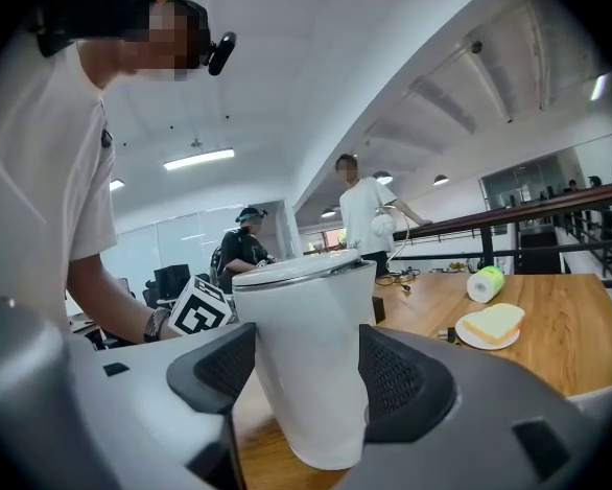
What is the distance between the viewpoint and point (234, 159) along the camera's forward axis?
3.375 metres

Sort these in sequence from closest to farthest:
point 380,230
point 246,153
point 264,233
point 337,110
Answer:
point 380,230
point 337,110
point 246,153
point 264,233

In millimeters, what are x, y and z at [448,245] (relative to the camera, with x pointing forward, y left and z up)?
(4649, -5198, 33)

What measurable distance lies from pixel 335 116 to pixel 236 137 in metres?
2.389

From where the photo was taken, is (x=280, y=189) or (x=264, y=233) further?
(x=264, y=233)

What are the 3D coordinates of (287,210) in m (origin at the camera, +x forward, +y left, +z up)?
(3.825, 0.449, 0.853)

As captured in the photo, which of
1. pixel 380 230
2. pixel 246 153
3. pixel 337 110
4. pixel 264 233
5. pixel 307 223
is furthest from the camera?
pixel 307 223

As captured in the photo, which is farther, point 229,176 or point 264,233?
point 264,233

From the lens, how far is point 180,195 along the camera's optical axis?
9.883 feet

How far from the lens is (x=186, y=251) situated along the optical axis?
3042 mm

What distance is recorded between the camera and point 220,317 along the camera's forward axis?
172mm

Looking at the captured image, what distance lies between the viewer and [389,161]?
468.0 centimetres

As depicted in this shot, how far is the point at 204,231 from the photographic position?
3200 millimetres

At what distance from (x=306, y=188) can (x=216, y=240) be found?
2.285 m

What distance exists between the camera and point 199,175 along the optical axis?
3.151 m

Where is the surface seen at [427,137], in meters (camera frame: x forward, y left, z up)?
(3.471, -3.582, 3.174)

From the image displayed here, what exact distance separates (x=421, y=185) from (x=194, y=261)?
7.743 meters

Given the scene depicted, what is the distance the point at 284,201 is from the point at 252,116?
1.993 metres

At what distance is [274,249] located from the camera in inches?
176.33

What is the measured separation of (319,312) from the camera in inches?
3.42

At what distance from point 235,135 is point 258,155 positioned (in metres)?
0.829

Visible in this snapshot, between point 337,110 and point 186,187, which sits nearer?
point 337,110

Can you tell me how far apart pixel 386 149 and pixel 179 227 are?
19.534 ft
